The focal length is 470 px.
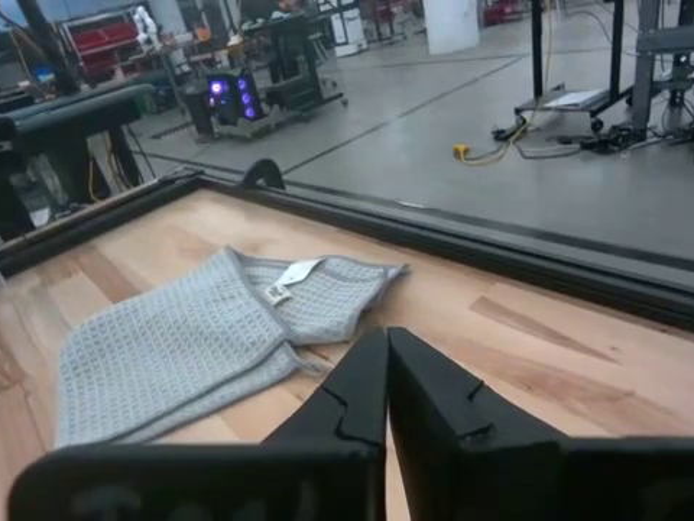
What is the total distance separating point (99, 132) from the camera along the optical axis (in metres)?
1.020

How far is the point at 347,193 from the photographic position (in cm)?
302.4

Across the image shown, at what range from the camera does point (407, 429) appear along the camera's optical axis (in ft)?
0.277

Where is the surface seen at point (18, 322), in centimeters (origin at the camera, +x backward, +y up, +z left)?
(-49.4, -6.6, 35.5)

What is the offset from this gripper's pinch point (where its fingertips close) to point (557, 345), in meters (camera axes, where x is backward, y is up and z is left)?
(-0.191, -0.035, -0.126)

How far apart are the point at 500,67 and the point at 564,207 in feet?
10.502

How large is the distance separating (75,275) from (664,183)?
2457 mm

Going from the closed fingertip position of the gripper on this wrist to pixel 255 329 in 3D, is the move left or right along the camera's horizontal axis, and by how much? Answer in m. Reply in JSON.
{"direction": "left", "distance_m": 0.078}

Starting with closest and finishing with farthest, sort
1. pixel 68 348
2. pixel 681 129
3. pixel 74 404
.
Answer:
1. pixel 74 404
2. pixel 68 348
3. pixel 681 129

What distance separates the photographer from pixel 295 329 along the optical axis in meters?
0.349

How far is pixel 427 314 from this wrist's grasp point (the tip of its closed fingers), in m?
0.253

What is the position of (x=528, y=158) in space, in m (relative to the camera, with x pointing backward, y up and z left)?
(-2.820, 0.608, -1.083)

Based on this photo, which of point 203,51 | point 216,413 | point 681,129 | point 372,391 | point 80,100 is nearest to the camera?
point 372,391

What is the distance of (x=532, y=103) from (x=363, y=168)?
1.285 meters

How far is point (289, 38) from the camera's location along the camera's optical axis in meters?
4.827

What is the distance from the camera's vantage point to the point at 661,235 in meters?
1.848

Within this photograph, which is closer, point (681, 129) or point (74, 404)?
point (74, 404)

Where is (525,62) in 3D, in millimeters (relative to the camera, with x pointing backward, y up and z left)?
(-4672, 1955, -1769)

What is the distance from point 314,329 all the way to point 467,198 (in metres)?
2.324

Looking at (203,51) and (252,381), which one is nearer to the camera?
(252,381)

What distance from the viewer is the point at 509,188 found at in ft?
8.249

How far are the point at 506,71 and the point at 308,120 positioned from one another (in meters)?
2.028

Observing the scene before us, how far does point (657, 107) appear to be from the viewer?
280.5cm

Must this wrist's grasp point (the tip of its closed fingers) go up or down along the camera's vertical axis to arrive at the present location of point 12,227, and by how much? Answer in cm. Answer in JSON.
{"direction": "up", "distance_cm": 8.5}

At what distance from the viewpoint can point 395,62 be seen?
5905mm

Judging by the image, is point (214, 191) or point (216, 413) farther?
point (214, 191)

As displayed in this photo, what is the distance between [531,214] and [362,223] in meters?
1.944
